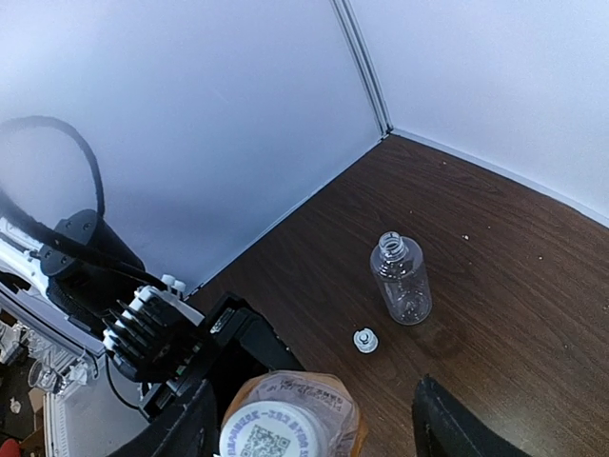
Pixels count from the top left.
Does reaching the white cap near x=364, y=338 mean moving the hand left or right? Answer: right
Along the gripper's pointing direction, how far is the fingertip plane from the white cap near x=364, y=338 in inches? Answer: 11.2
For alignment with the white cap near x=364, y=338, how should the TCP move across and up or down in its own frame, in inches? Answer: right 3.1; down 9.6
